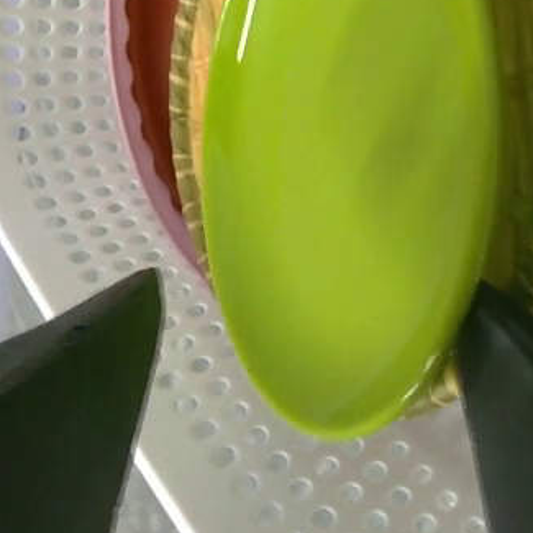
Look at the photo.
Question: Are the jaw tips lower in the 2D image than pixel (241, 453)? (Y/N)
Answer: N.

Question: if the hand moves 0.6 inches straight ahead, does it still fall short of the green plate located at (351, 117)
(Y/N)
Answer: Y.

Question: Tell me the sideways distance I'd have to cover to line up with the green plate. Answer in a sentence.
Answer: The lateral move that lines the hand up with the green plate is 0.4 inches right.

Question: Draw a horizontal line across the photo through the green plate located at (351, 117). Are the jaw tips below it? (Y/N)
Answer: Y.

